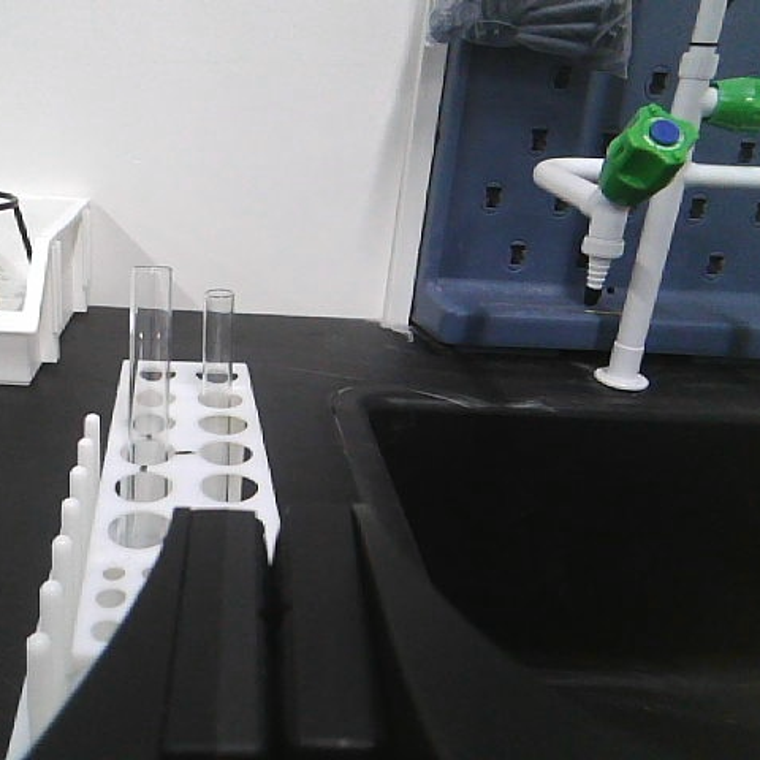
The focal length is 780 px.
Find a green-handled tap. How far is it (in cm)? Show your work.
Pixel: (649, 151)
Edge pixels: (619, 135), (670, 178)
Apparent size = sqrt((670 - 619)**2 + (178 - 135)**2) = 67 px
Real size ~ 3.7 cm
Distance from the camera = focal length * real size / apparent size = 780 * 3.7 / 67 = 43.1 cm
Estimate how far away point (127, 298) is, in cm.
82.8
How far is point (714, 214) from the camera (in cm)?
79.3
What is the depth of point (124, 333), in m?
0.754
